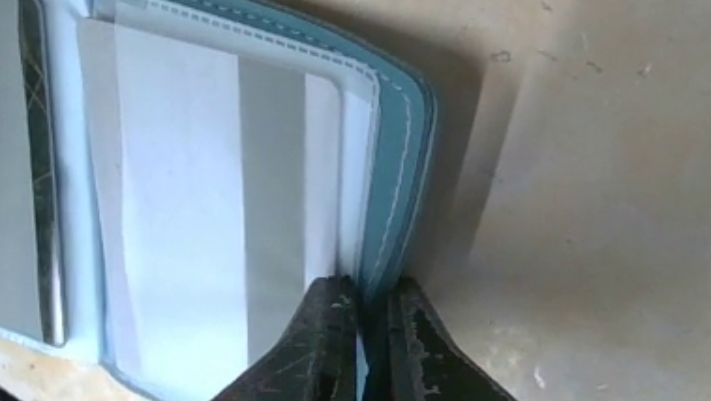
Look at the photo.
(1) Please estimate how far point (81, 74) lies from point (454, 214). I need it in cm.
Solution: 7.5 cm.
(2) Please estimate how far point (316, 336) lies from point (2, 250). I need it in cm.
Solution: 10.1 cm.
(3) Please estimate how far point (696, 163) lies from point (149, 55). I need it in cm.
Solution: 9.3 cm.
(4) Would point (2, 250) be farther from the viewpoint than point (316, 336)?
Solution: Yes.
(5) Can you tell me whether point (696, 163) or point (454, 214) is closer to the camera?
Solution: Point (696, 163).
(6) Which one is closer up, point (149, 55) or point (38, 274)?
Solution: Point (149, 55).
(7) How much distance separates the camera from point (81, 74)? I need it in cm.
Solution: 15.4 cm.
